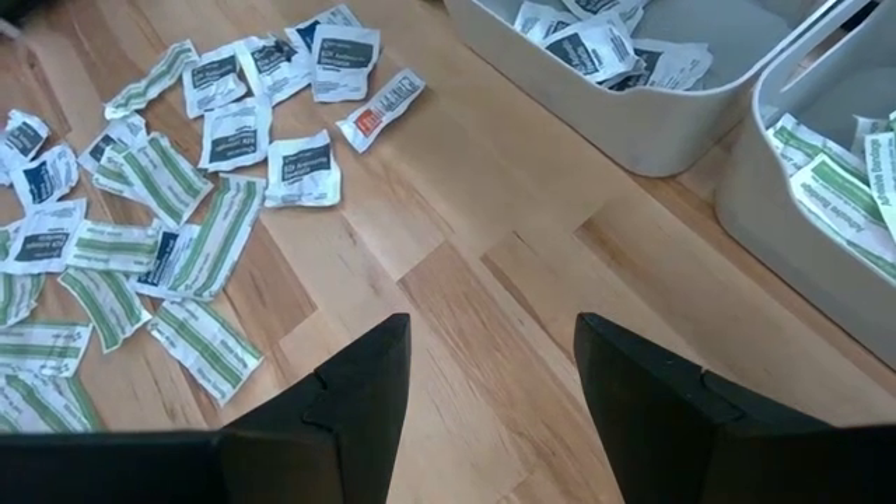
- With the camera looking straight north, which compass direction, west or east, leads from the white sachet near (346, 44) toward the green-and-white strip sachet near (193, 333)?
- West
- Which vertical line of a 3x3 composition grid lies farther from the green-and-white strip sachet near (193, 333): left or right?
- Right
